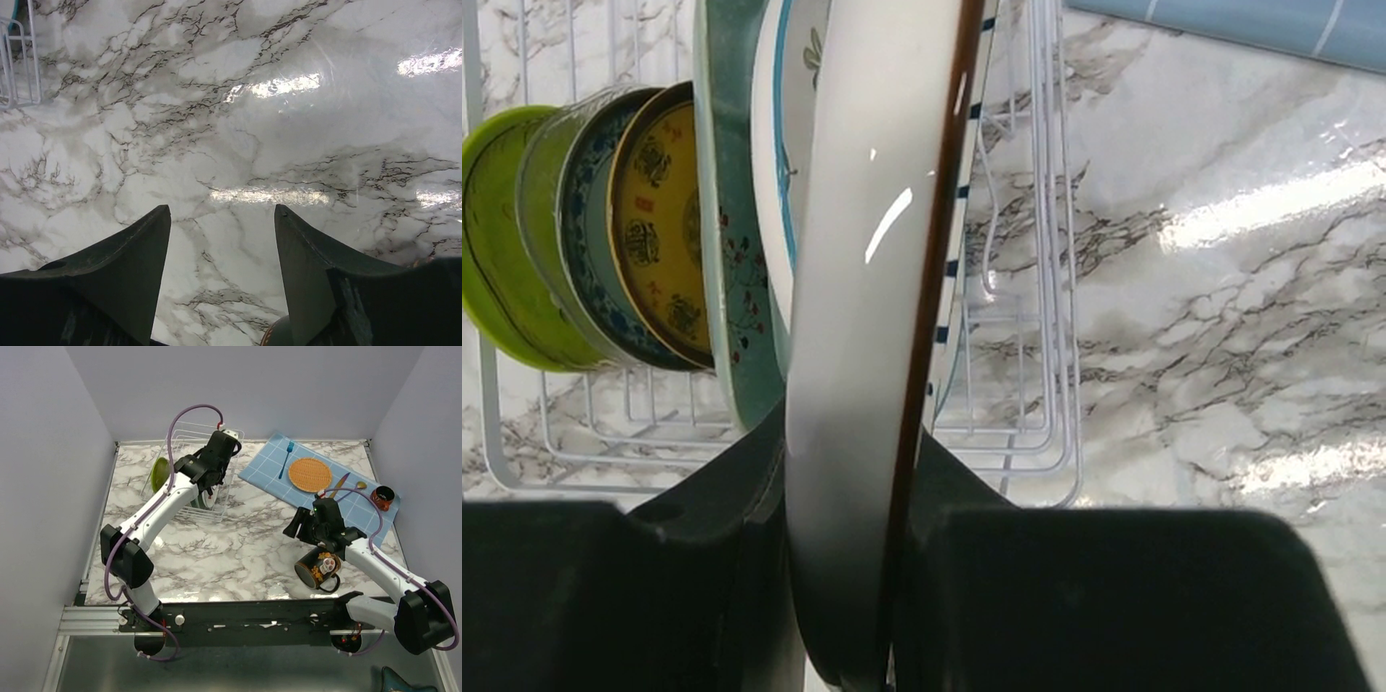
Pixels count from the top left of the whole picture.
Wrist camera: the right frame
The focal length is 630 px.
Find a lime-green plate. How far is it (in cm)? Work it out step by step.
Location: (489, 246)
Opposite edges: (490, 118), (531, 367)
Span in pixels = √((531 - 490)² + (367 - 118)²) = 252 px
Actual span ≈ 12.9 cm
Depth = focal length · actual span / span in pixels = 630 · 12.9 / 252 = 32.2 cm
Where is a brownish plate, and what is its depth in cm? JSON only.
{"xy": [874, 275], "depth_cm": 7.3}
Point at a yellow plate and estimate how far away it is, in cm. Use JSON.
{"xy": [671, 229], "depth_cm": 31.2}
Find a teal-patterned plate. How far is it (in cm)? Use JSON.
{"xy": [598, 229], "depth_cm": 29.0}
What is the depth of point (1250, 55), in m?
0.33
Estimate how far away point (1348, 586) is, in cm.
32.2
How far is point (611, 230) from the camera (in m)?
0.27
